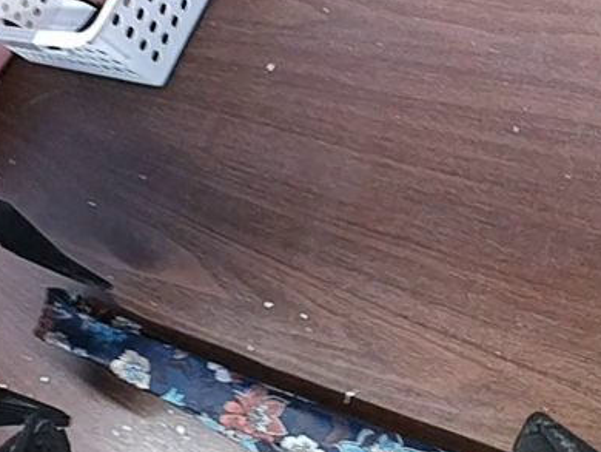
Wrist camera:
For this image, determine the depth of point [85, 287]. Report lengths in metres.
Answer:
0.336 metres
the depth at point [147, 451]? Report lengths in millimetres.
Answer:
286 millimetres
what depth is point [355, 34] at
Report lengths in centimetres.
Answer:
31.0 centimetres
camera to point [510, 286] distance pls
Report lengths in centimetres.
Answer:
23.9 centimetres
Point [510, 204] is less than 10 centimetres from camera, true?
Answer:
no
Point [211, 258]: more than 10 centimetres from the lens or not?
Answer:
yes
